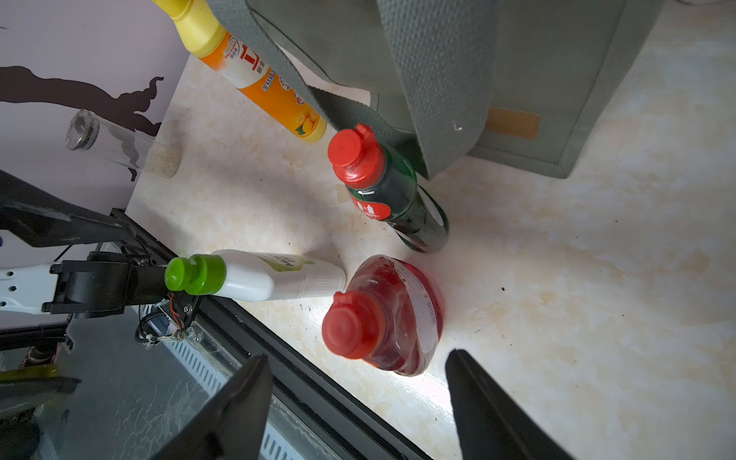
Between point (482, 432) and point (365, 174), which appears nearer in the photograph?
point (482, 432)

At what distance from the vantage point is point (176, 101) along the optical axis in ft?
2.03

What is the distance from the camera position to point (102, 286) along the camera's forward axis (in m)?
0.37

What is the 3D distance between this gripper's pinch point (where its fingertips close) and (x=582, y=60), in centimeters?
21.0

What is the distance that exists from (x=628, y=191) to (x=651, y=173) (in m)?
0.02

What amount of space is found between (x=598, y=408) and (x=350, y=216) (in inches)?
12.19

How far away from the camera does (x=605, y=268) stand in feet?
0.80

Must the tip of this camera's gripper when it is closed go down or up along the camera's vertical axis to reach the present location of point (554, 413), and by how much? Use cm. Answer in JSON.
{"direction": "down", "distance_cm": 11.6}

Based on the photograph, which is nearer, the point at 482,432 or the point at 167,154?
the point at 482,432

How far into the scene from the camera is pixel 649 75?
256mm

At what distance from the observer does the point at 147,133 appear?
2.164 ft

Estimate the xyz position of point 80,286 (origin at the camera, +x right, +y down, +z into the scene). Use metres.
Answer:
(-0.383, 0.084, 0.354)

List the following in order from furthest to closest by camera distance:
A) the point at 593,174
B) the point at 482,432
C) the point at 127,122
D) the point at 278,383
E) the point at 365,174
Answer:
the point at 127,122
the point at 278,383
the point at 593,174
the point at 365,174
the point at 482,432

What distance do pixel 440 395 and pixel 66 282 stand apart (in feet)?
1.65

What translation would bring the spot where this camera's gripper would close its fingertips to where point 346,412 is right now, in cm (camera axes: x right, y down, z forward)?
(-1.6, 17.0, 22.4)

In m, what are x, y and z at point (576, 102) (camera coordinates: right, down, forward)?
(0.179, -0.090, 0.211)

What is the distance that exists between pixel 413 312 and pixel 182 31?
309 millimetres

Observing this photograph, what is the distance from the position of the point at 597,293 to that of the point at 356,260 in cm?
25.3

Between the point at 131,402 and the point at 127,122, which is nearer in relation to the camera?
the point at 131,402

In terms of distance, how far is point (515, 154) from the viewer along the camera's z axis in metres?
0.29

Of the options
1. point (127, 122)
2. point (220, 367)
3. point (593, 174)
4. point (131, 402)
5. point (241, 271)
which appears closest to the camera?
point (241, 271)

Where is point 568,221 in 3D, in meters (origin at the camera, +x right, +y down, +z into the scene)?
(0.214, 0.000, 0.263)

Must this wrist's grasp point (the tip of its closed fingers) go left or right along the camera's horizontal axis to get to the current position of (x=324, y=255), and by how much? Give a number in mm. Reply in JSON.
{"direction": "left", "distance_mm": 51}

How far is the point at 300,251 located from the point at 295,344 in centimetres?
12.2

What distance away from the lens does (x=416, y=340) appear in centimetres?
17.4

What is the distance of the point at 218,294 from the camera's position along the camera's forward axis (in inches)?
8.51

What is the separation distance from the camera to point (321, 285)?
0.30m
